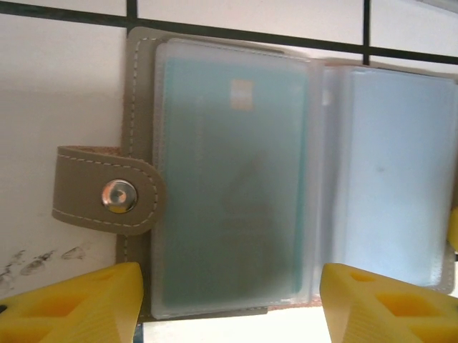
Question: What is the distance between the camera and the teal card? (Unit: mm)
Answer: 103 millimetres

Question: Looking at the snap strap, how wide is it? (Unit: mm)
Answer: 35 millimetres

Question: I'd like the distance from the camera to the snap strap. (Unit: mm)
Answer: 87 millimetres

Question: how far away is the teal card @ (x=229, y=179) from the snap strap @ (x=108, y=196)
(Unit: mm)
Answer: 41 millimetres

